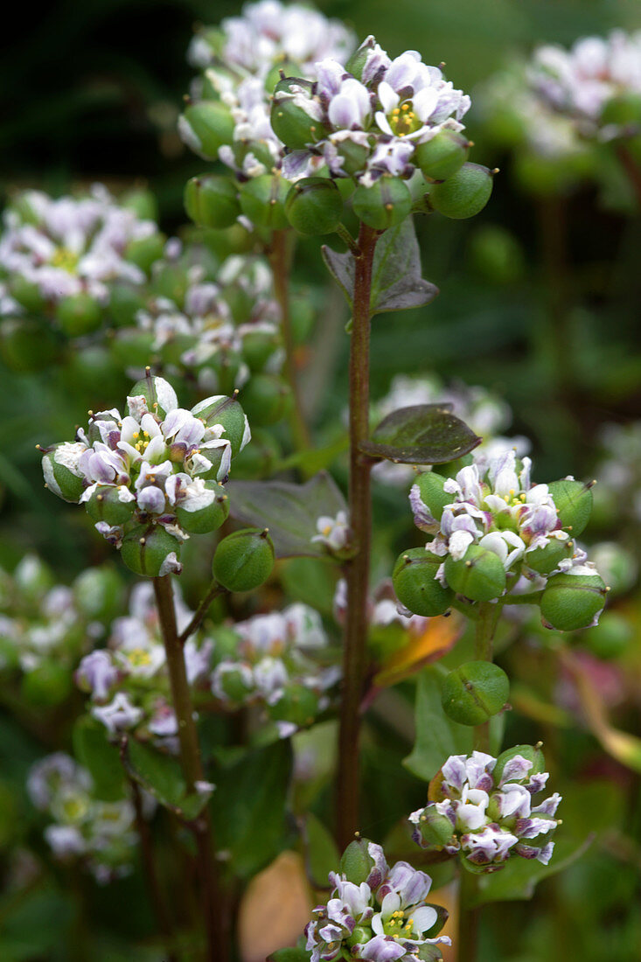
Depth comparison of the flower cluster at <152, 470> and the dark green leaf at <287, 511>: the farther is the dark green leaf.
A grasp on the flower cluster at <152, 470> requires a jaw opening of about 0.014 metres.
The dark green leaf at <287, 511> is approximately 0.007 metres in width.
